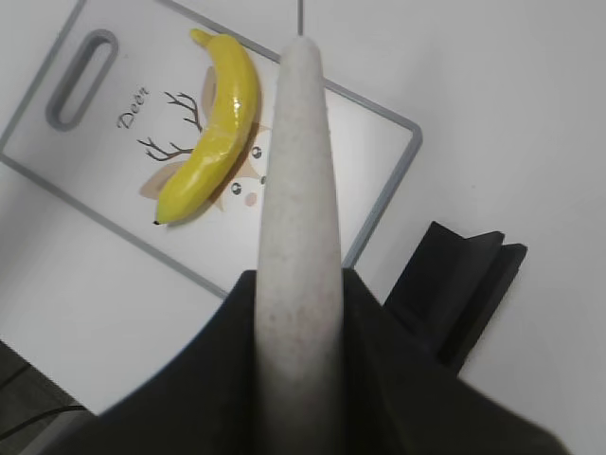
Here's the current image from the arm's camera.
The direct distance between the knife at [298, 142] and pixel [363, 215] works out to 29.2cm.
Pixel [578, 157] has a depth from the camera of 38.2cm.
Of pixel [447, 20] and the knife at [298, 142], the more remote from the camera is pixel [447, 20].
